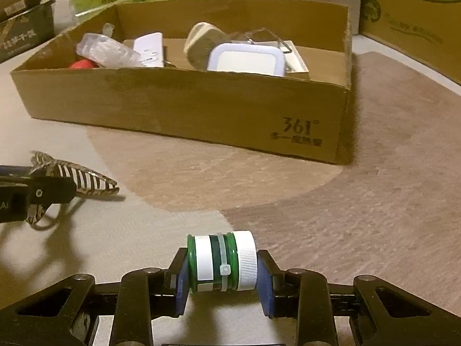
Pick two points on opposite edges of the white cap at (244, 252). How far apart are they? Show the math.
Real size ≈ 2.5 cm
Edge pixels: (243, 231), (248, 289)
Size in the image = √((248 − 243)² + (289 − 231)²) = 58 px
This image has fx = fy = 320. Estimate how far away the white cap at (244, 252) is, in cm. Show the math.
Distance = focal length × real size / size in the image = 320 × 2.5 / 58 = 13.8 cm
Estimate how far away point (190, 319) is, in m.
0.16
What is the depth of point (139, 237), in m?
0.20
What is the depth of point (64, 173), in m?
0.20
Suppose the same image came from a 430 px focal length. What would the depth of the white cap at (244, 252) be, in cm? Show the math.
Distance = focal length × real size / size in the image = 430 × 2.5 / 58 = 18.5 cm
